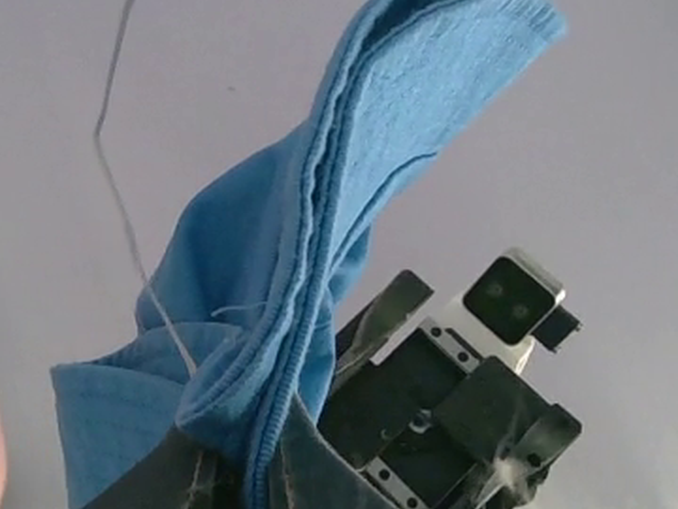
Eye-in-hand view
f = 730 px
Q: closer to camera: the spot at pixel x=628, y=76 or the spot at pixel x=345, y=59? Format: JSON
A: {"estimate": "spot at pixel x=345, y=59"}
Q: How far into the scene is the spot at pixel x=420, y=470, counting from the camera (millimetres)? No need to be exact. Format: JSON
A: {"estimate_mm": 394}
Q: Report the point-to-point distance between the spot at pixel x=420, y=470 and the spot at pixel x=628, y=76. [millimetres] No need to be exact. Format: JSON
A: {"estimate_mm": 596}
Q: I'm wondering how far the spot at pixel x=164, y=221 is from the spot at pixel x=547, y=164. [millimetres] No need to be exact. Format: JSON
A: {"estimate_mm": 435}
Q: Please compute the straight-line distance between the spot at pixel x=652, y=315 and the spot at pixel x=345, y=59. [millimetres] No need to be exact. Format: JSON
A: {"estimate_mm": 838}
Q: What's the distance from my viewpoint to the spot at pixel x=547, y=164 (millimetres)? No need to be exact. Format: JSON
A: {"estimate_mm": 842}
